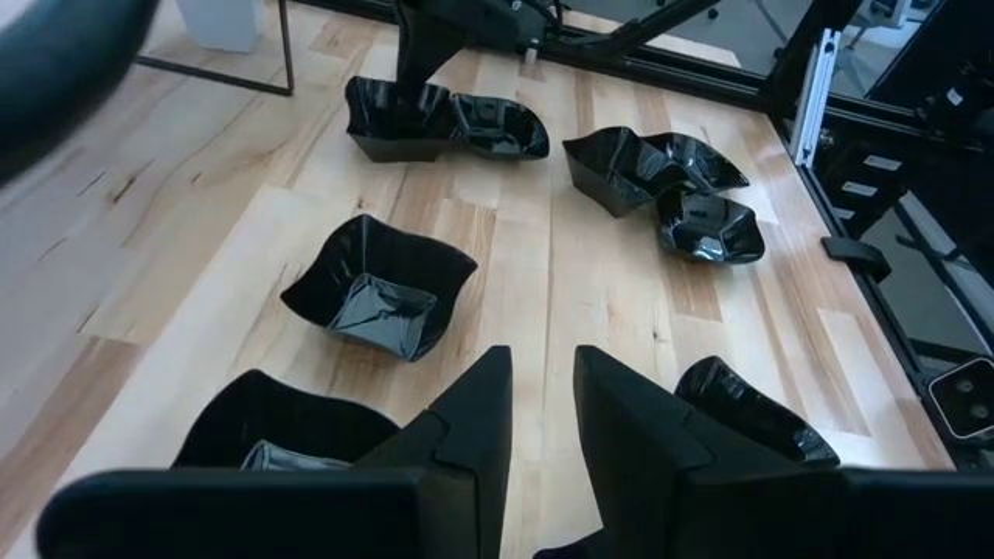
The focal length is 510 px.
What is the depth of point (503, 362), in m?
0.095
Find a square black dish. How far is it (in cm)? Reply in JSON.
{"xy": [381, 284], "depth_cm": 33.1}
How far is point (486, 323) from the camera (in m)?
0.327
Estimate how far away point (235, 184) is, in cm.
37.0
